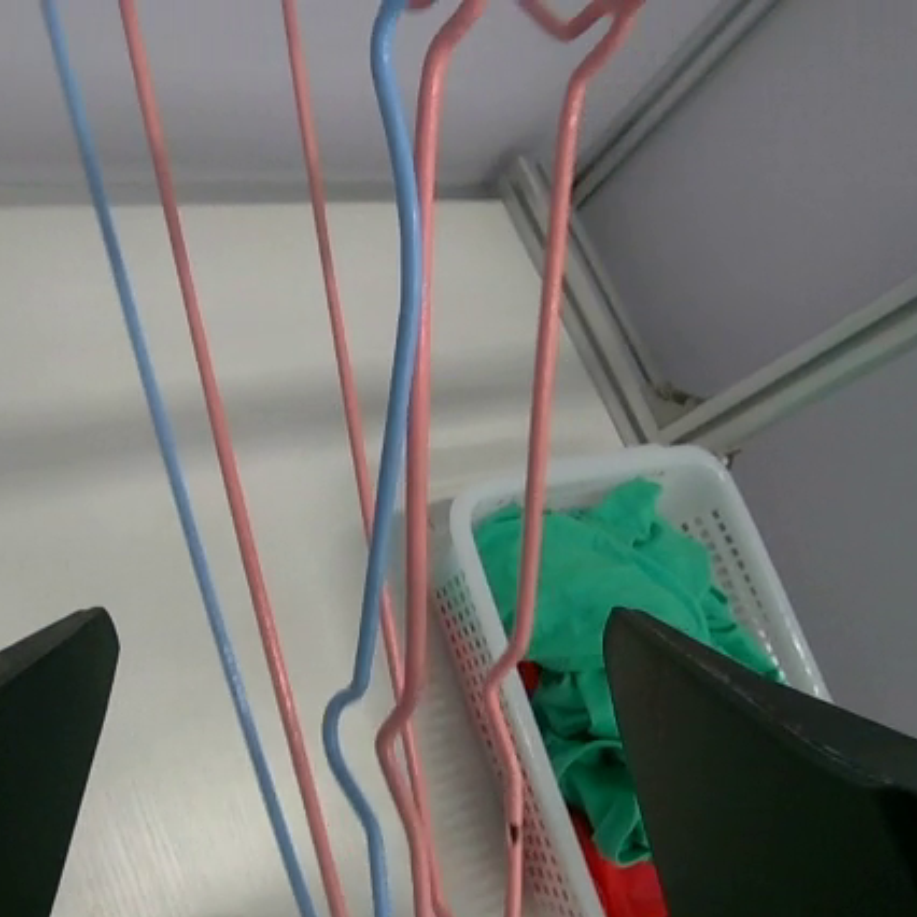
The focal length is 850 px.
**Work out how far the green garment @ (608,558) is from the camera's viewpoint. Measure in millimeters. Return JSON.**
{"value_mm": 542}

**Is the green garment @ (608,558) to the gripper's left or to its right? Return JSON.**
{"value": "right"}

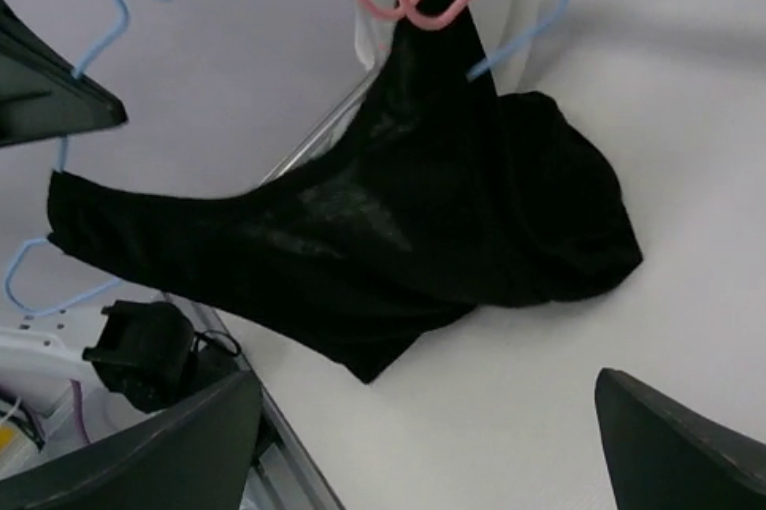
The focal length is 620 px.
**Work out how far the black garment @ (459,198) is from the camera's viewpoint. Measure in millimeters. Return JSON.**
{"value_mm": 376}

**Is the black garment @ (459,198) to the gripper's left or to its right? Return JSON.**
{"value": "right"}

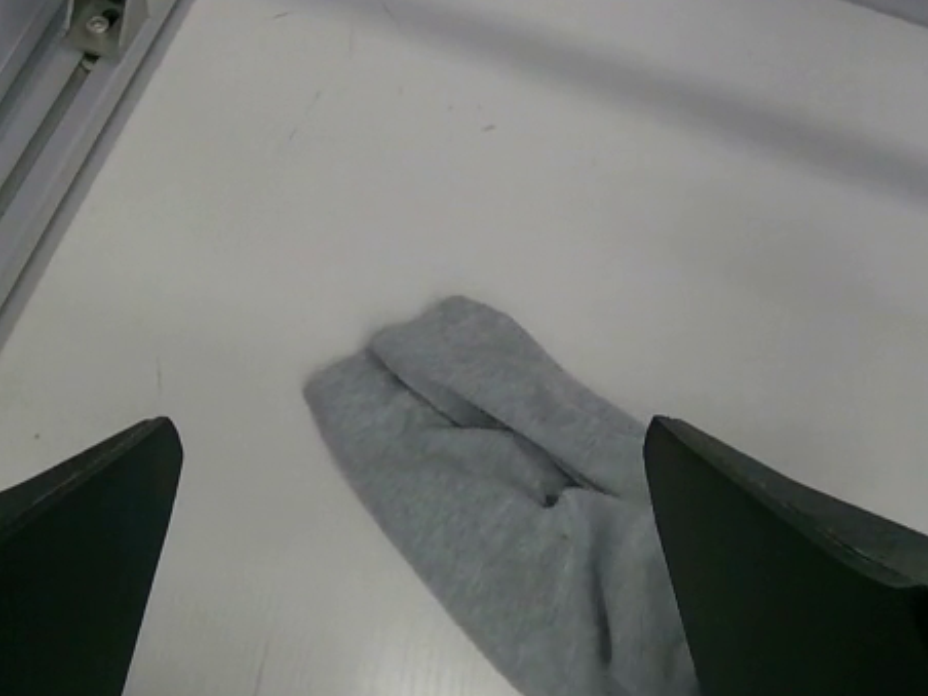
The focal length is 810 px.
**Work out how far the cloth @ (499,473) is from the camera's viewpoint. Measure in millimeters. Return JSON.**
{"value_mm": 411}

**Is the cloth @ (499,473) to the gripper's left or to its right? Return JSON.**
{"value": "right"}

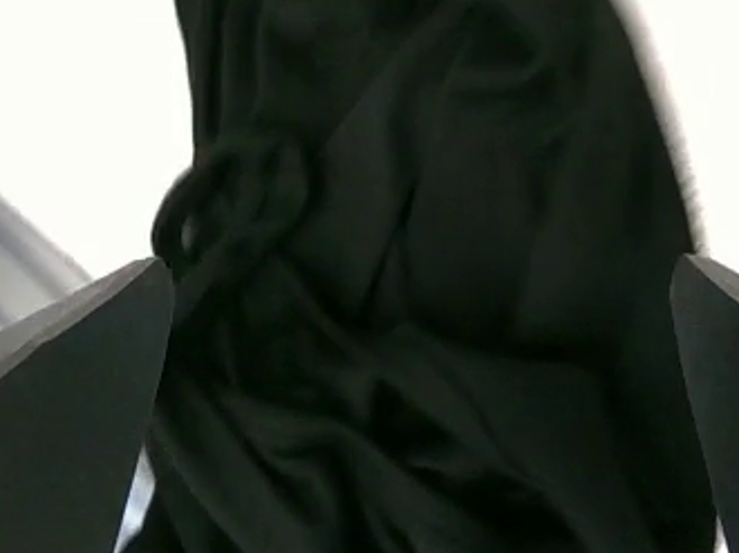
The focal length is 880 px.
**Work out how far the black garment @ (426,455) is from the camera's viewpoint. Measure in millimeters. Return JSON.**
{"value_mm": 287}

